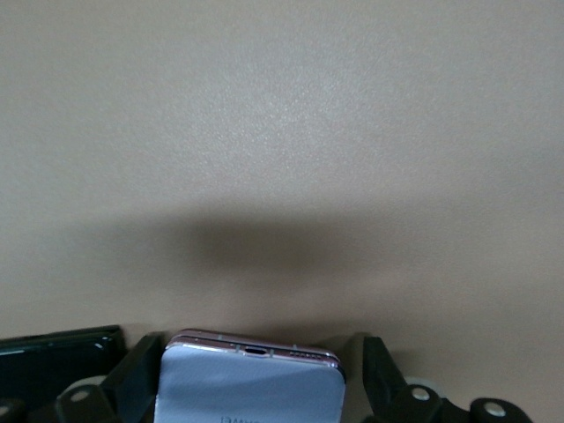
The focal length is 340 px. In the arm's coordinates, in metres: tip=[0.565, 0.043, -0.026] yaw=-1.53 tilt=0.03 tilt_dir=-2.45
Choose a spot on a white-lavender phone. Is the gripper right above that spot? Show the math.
White-lavender phone: pixel (249, 386)
Going straight down, the gripper lands at: (263, 344)
Error right in the image ≈ -0.004 m
Error up in the image ≈ -0.002 m
Image right, in the arm's axes = (cos(yaw), sin(yaw)) = (cos(-1.53), sin(-1.53)) = (0.041, -0.999)
Image up, in the arm's axes = (-sin(yaw), cos(yaw)) = (0.999, 0.041)
Move = error right · image right + error up · image up = -0.004 · (0.041, -0.999) + (-0.002) · (0.999, 0.041) = (-0.002, 0.004) m
New position = tip + move = (0.565, 0.043) + (-0.002, 0.004) = (0.563, 0.047) m
Distance to move = √((-0.002)² + 0.004²) = 0.004 m
Lined up (within 0.02 m)? 0.004 < 0.02, so yes
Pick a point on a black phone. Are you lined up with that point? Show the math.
Black phone: pixel (55, 366)
Going straight down, the gripper lands at: (263, 344)
Error right in the image ≈ -0.084 m
Error up in the image ≈ 0.005 m, ignoring height (the point only appears below the landing spot because of the viewpoint)
Image right, in the arm's axes = (cos(yaw), sin(yaw)) = (cos(-1.53), sin(-1.53)) = (0.041, -0.999)
Image up, in the arm's axes = (-sin(yaw), cos(yaw)) = (0.999, 0.041)
Move = error right · image right + error up · image up = -0.084 · (0.041, -0.999) + 0.005 · (0.999, 0.041) = (0.002, 0.084) m
New position = tip + move = (0.565, 0.043) + (0.002, 0.084) = (0.567, 0.127) m
Distance to move = √(0.002² + 0.084²) = 0.084 m
Lined up (within 0.02 m)? 0.084 ≥ 0.02, so no
